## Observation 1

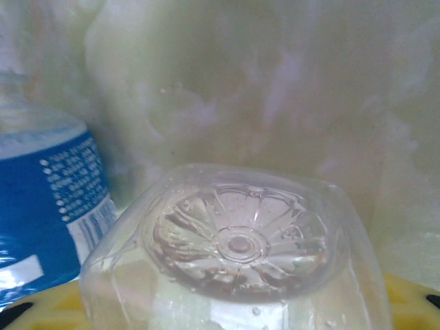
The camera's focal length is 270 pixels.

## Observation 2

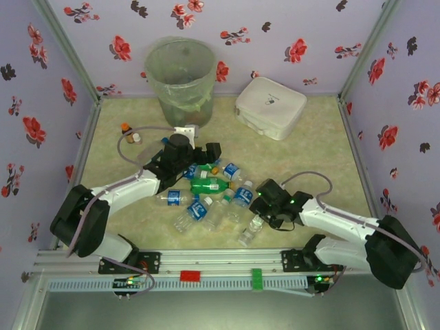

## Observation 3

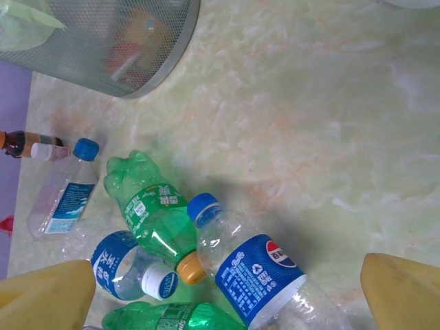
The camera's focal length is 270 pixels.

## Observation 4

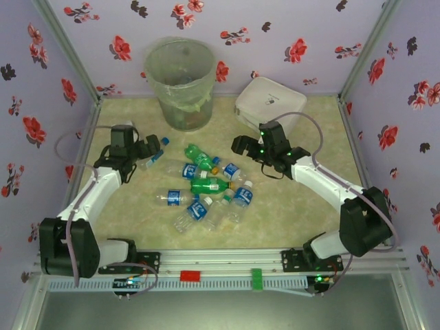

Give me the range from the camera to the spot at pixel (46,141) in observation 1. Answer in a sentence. The camera sees the spot at pixel (46,141) in observation 1 at a depth of 84 mm.
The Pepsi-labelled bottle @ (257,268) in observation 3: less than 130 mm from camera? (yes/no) no
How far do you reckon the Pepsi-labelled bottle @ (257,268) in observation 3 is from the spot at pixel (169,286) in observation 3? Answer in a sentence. The Pepsi-labelled bottle @ (257,268) in observation 3 and the spot at pixel (169,286) in observation 3 are 110 mm apart.
